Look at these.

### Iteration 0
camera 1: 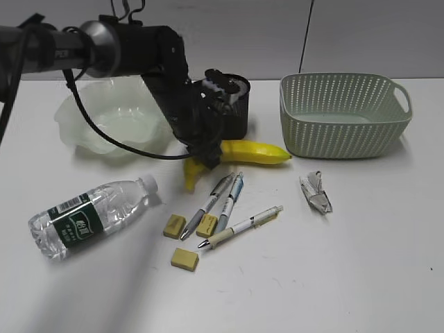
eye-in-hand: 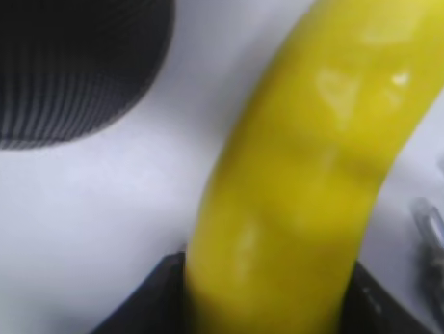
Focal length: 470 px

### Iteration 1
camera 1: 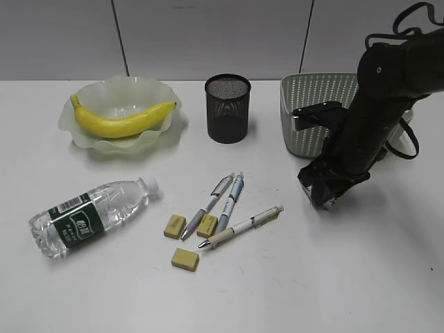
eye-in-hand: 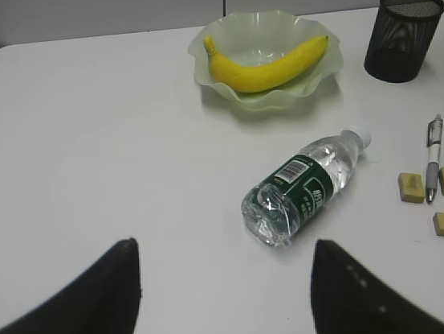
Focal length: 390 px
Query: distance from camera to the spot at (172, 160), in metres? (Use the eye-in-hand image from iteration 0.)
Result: 0.130
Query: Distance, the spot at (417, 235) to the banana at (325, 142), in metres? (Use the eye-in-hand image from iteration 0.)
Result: 0.056
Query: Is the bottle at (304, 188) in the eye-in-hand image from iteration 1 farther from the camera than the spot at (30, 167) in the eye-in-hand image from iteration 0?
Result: yes
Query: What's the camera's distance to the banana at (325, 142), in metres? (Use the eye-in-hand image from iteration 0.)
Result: 0.091
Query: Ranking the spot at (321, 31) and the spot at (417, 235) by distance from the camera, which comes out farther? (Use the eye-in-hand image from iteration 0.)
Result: spot at (417, 235)
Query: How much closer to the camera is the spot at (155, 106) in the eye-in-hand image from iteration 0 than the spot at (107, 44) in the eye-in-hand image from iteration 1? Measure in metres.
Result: 0.541
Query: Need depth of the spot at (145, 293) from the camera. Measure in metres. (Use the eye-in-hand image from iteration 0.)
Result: 0.098
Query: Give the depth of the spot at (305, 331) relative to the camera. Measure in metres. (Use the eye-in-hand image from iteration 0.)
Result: 0.094
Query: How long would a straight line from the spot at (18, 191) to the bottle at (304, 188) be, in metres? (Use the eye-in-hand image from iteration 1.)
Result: 0.323
